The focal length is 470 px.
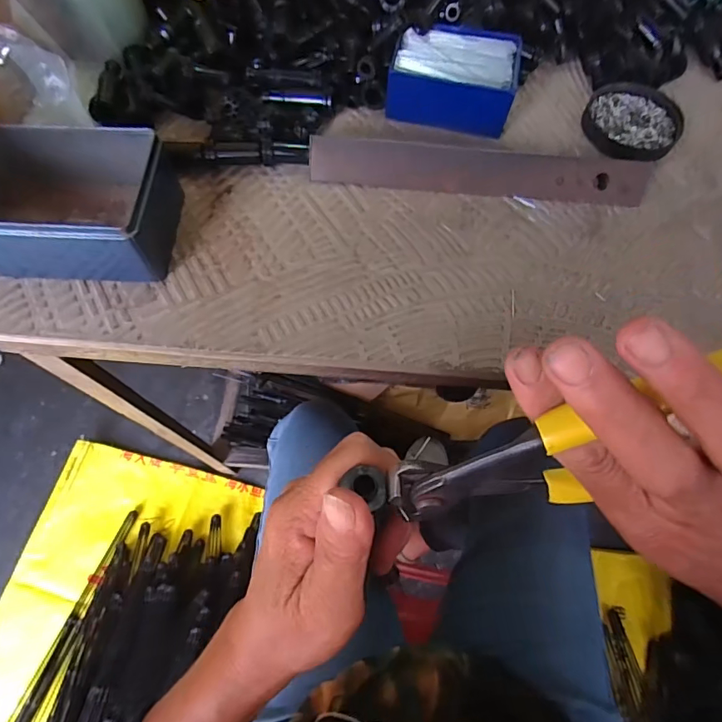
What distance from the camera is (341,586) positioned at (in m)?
0.175

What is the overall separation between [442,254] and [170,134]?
267 millimetres

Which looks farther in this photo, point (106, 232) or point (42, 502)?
point (42, 502)

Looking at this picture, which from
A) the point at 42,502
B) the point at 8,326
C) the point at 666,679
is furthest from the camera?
the point at 42,502

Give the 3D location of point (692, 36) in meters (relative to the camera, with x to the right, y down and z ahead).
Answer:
(0.344, -0.337, 0.484)

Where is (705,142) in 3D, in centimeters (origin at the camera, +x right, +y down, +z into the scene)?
(32.3, -20.4, 43.6)

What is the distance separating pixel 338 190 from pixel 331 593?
329 mm

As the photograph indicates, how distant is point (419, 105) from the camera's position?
1.370ft

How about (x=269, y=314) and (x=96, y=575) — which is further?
(x=96, y=575)

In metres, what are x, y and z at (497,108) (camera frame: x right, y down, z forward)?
(0.120, -0.222, 0.409)

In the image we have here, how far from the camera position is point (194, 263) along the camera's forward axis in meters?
0.371

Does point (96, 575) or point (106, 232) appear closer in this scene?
point (106, 232)

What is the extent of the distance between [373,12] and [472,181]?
0.186m

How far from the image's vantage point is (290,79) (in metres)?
0.431

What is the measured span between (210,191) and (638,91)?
41.8cm

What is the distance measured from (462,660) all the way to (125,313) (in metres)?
0.370

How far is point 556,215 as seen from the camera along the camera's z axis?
1.308ft

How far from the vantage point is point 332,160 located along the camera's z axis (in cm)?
39.7

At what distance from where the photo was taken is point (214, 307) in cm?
35.5

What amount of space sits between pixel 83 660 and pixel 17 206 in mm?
878

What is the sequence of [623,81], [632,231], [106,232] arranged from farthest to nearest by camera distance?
1. [623,81]
2. [632,231]
3. [106,232]

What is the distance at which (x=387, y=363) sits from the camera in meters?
0.342

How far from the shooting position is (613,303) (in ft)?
1.204
